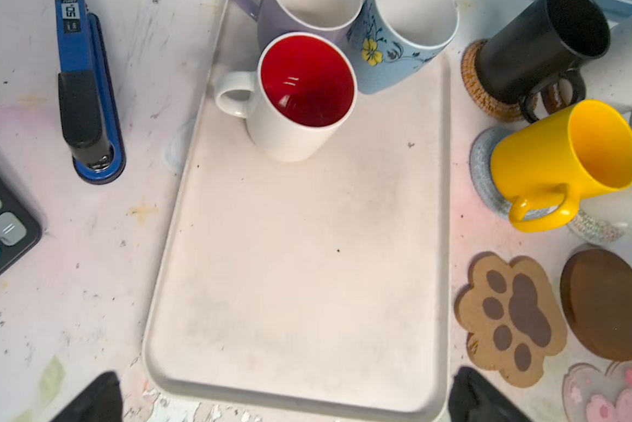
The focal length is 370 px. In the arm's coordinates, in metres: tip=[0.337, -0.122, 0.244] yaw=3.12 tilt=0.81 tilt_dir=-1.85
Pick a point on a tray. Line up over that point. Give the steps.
Tray: pixel (285, 269)
Spot straight below the gripper: (209, 325)
Offset right in the picture ≈ 0.066 m
Offset up in the picture ≈ 0.043 m
Picture right, in the arm's axes = (cos(yaw), sin(yaw)) = (cos(3.12), sin(3.12)) = (-1.000, 0.022)
Picture up, in the arm's axes = (-sin(yaw), cos(yaw)) = (-0.022, -1.000)
Move = offset right × picture right + offset up × picture up = 0.066 × (-1.000, 0.022) + 0.043 × (-0.022, -1.000) = (-0.067, -0.042) m
New position = tip + move = (0.337, -0.122) + (-0.067, -0.042) = (0.270, -0.164) m
Length of the move = √((-0.067)² + (-0.042)²) = 0.079 m
Lined up to begin with (within 0.02 m)? 0.079 ≥ 0.02, so no
